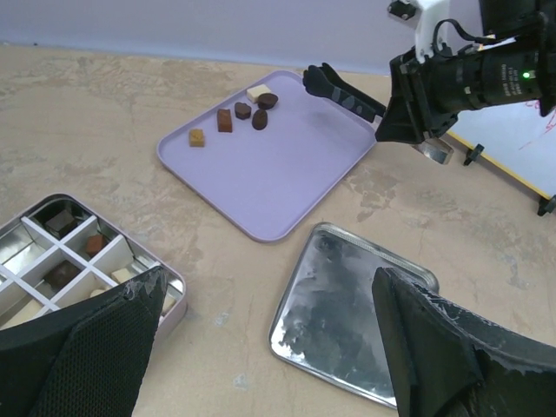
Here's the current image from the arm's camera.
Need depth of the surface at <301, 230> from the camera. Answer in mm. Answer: That's 499 mm.
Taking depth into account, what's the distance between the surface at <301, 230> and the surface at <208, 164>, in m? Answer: Roughly 0.158 m in a straight line.
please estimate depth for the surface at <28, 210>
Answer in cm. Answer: Roughly 38.3 cm.
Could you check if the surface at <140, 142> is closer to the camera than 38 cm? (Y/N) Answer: N
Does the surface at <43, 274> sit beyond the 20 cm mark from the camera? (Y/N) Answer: Y
